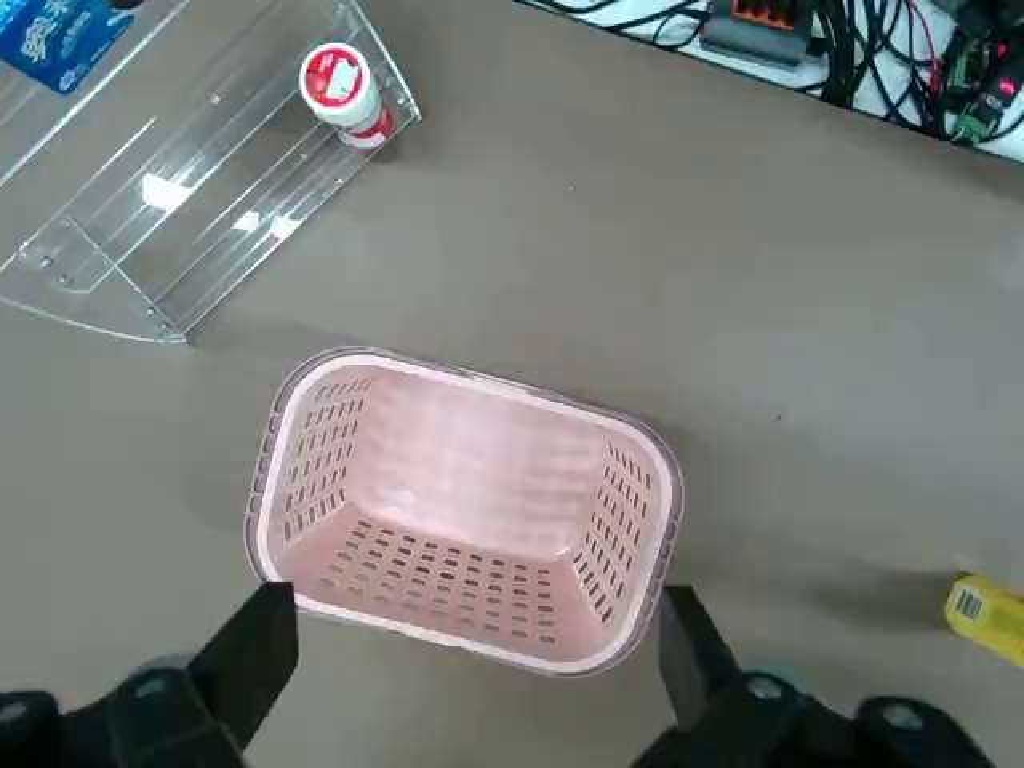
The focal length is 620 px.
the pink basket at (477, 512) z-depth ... 61.3 centimeters
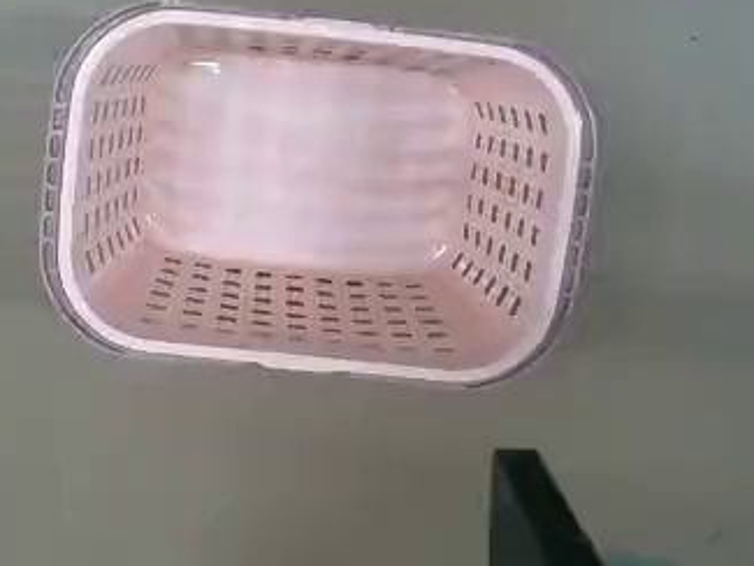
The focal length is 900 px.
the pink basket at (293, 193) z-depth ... 66.6 centimeters
